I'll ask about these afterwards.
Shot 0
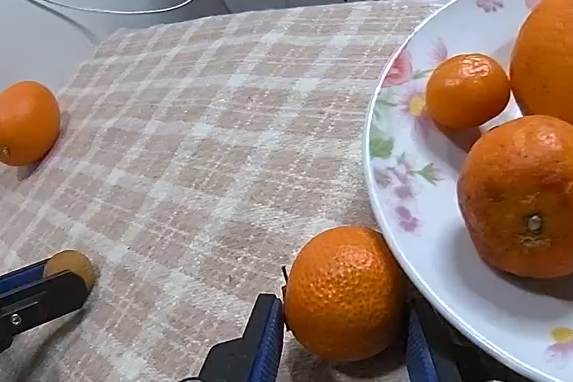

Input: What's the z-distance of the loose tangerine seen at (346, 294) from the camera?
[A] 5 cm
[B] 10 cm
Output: [B]
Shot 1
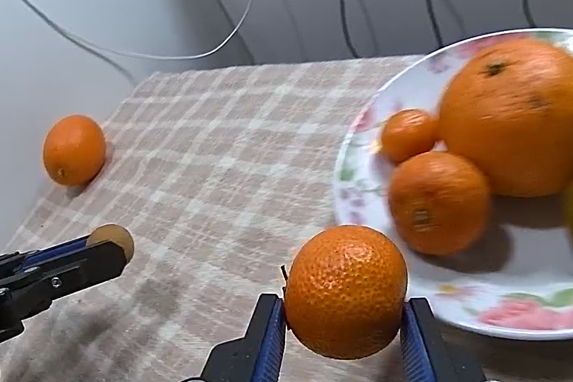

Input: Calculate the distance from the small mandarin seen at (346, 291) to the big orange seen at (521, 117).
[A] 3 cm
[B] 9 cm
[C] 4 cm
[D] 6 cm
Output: [B]
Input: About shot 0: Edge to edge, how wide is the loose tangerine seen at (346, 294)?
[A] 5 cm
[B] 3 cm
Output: [B]
